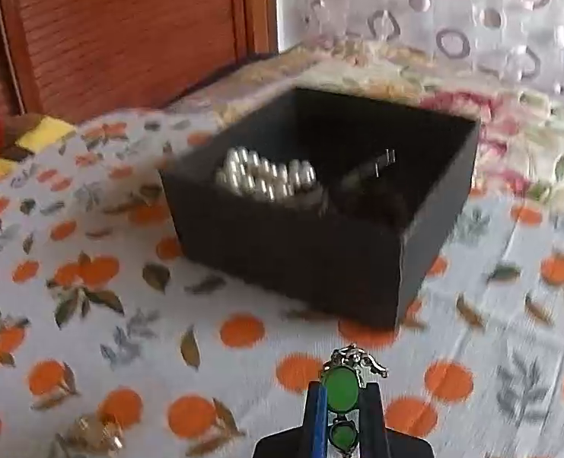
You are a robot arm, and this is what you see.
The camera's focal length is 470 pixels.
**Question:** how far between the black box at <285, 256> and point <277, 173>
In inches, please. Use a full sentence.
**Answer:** Point <277, 173> lies at a distance from the black box at <285, 256> of about 2.8 inches.

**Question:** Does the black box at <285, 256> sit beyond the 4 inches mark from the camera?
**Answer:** yes

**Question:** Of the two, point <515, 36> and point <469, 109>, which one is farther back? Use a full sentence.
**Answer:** Of point <515, 36> and point <469, 109>, the more distant from the viewpoint is point <515, 36>.

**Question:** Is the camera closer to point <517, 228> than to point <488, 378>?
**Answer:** no

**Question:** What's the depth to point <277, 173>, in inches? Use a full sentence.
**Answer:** Point <277, 173> is at a depth of 10.3 inches.

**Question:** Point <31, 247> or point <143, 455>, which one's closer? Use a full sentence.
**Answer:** Out of point <143, 455> and point <31, 247>, closest to the camera is point <143, 455>.

